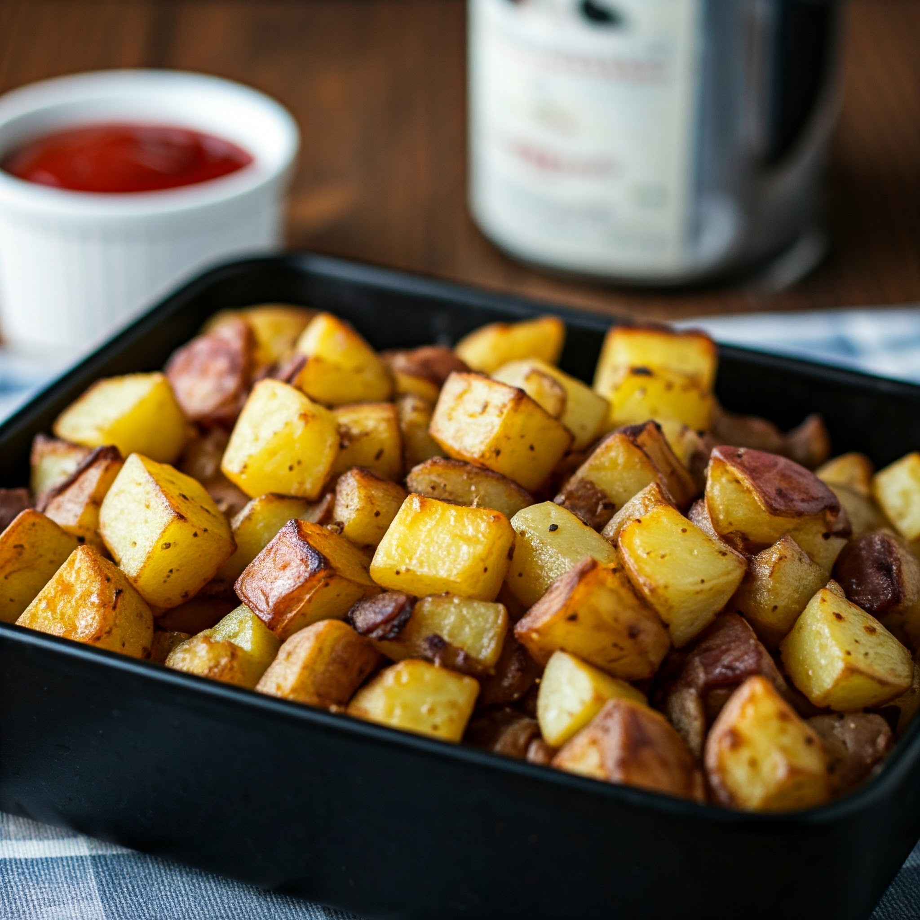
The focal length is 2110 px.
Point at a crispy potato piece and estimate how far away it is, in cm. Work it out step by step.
Location: (595, 623)
Edge pixels: (532, 606), (669, 643)
Apparent size = √((669 - 532)² + (643 - 606)²) = 142 px
Actual size ≈ 2.5 cm
Depth = focal length × actual size / apparent size = 2110 × 2.5 / 142 = 37.1 cm
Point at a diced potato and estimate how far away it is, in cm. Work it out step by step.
Location: (164, 531)
Edge pixels: (125, 461), (195, 593)
Apparent size = √((195 - 125)² + (593 - 461)²) = 149 px
Actual size ≈ 2.9 cm
Depth = focal length × actual size / apparent size = 2110 × 2.9 / 149 = 41.1 cm
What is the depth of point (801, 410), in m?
0.493
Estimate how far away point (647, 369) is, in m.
0.461
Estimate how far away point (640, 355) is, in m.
0.477
